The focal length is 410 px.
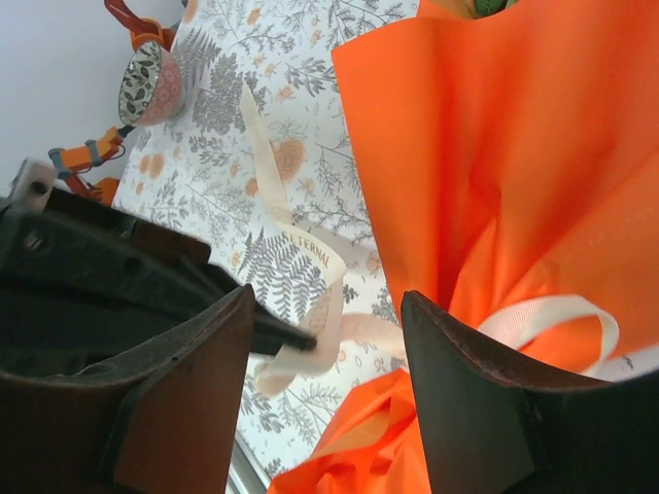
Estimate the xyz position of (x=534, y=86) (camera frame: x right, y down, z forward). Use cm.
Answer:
(10.7, -8.3, 21.1)

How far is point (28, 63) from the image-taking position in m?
0.582

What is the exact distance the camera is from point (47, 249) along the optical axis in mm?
140

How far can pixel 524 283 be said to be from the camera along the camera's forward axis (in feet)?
0.608

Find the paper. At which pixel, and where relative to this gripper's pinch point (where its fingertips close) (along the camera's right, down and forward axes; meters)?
(514, 154), offset (0.099, -0.067, 0.065)

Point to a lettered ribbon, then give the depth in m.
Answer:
(325, 258), 0.348 m

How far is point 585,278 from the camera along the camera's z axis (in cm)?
17.1

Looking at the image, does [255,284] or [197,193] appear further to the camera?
[197,193]

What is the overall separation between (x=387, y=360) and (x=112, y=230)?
21.0 cm

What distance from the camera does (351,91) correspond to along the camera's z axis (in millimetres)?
252

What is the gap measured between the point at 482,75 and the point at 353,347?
8.48 inches

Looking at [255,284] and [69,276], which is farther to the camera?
[255,284]

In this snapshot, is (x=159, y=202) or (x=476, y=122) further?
(x=159, y=202)

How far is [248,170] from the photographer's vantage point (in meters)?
0.452

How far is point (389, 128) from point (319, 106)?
0.548 ft

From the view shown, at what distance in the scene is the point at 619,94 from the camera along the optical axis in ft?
0.621

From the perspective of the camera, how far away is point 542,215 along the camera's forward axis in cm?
20.1

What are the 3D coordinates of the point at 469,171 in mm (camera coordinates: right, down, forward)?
(82, -44, 242)

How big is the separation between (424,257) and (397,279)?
2.1cm
